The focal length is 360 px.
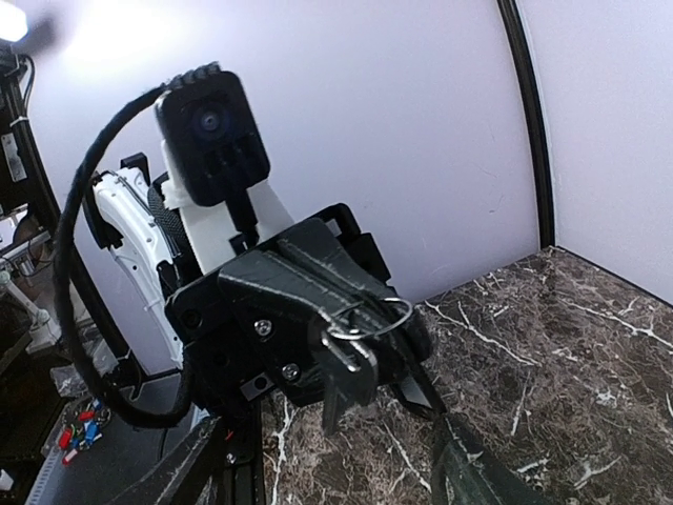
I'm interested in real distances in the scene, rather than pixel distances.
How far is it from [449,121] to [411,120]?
85 mm

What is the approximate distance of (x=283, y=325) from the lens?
13.3 centimetres

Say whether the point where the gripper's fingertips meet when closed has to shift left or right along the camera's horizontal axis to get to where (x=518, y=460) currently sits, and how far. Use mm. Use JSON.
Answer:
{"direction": "right", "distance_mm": 225}

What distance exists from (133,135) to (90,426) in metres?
0.580

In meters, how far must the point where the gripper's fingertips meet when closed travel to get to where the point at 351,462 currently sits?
0.388

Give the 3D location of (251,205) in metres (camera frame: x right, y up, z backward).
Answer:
(-0.033, 0.021, -0.158)

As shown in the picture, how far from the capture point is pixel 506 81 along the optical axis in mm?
660

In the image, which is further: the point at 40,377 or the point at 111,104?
the point at 40,377

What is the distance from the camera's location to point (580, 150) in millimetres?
587

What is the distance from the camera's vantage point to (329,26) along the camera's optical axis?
569 mm

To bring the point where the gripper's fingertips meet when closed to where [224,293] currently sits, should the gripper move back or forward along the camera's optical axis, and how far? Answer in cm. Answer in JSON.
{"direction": "forward", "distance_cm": 4.2}

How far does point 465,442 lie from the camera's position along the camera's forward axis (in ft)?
0.244

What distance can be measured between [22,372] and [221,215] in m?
3.534

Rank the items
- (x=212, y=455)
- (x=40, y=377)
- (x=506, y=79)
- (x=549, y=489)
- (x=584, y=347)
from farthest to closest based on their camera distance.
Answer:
1. (x=40, y=377)
2. (x=506, y=79)
3. (x=584, y=347)
4. (x=549, y=489)
5. (x=212, y=455)

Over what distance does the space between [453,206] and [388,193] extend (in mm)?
153

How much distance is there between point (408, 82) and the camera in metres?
0.628

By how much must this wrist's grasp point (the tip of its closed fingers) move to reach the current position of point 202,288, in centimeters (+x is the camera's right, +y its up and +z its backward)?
(-4.9, 3.8, -4.3)

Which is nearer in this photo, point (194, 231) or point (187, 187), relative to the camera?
point (187, 187)

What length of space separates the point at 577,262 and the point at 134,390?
99.5 cm

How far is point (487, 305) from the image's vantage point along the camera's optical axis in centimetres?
62.6

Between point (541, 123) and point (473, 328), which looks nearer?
point (473, 328)

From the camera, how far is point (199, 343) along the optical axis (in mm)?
138

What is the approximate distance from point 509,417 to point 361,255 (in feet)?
1.231

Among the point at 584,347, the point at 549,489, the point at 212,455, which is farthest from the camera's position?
the point at 584,347

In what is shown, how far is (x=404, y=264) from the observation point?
74.2 centimetres

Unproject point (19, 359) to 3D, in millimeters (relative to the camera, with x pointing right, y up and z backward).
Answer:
(-2968, -1024, -2502)

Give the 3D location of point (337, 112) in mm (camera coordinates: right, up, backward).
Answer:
(19, 257, -623)
